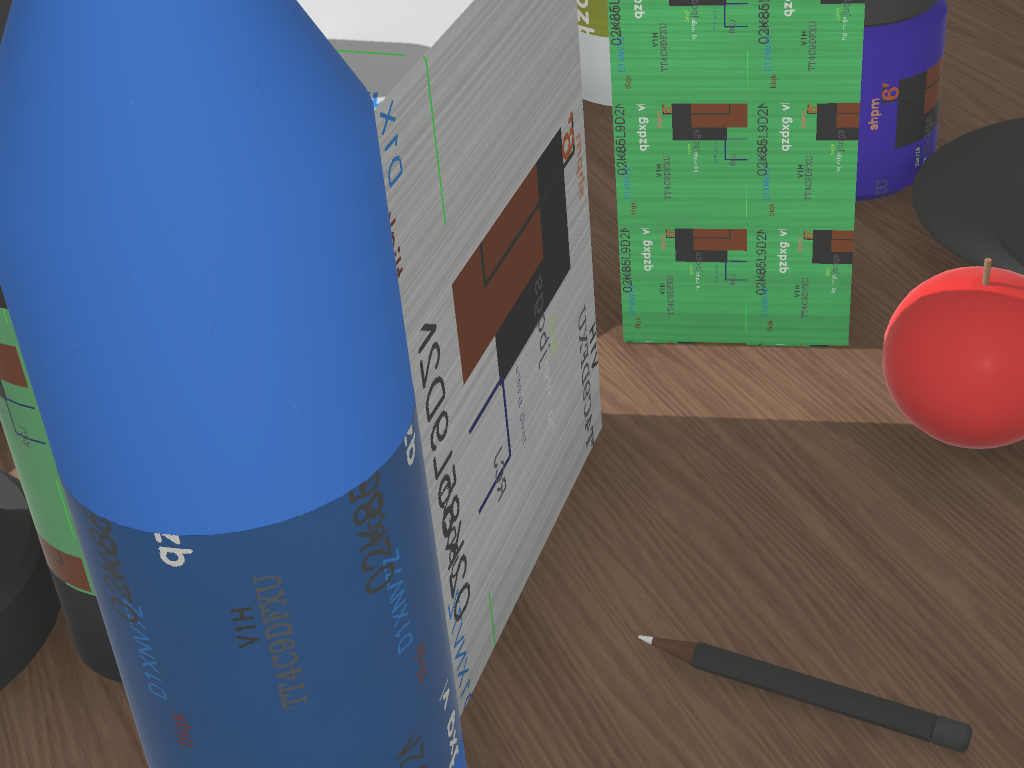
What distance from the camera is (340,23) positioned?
0.441 m

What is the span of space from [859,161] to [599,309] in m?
0.149

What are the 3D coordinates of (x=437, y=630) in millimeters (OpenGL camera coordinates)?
(-20, -65, -420)

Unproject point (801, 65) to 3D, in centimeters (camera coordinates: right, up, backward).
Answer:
(10.8, 11.9, -59.8)

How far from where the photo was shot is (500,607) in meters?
0.539

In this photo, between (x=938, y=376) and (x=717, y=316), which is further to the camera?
(x=717, y=316)

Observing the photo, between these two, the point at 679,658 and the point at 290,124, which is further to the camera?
the point at 679,658

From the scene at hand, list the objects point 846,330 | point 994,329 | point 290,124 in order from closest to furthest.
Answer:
1. point 290,124
2. point 994,329
3. point 846,330

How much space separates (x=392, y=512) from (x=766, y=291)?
0.315 meters

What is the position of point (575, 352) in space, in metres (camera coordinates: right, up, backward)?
(0.023, 0.012, -0.586)

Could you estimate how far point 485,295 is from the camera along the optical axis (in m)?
0.485

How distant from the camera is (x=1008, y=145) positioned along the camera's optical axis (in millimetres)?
768

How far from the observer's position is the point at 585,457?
24.31 inches

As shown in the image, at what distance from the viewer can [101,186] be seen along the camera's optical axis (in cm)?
31.1

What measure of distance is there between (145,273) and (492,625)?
24.8cm

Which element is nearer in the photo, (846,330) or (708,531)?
(708,531)

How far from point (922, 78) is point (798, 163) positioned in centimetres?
14.8

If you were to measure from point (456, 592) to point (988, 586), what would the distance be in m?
0.187

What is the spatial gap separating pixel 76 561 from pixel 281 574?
0.169m

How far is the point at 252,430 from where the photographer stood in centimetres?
34.3

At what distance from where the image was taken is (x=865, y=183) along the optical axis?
756 millimetres

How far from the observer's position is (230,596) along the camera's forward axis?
0.367 metres

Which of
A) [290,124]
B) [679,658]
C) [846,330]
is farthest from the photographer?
[846,330]
